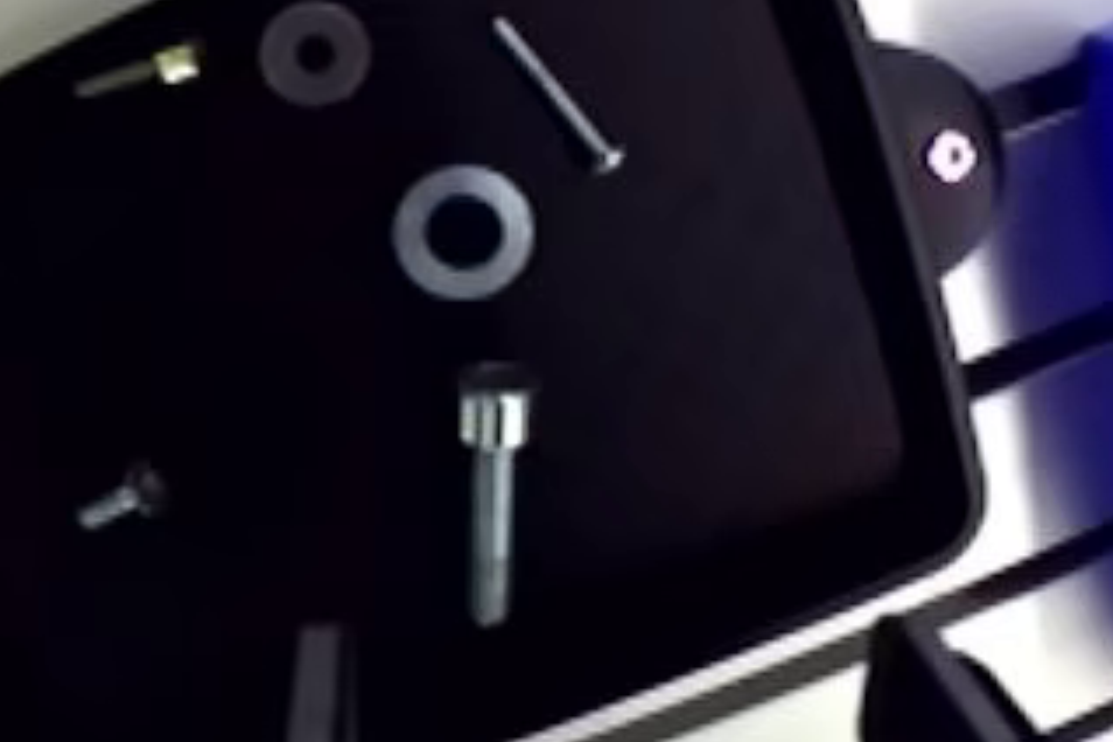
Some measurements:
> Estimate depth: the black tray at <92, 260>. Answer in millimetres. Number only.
225
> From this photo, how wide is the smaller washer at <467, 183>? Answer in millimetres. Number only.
24
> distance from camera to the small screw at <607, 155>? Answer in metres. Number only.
0.215
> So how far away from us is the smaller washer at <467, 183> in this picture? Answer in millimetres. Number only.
220
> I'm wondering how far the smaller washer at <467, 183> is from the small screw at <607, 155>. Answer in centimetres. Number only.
2.4
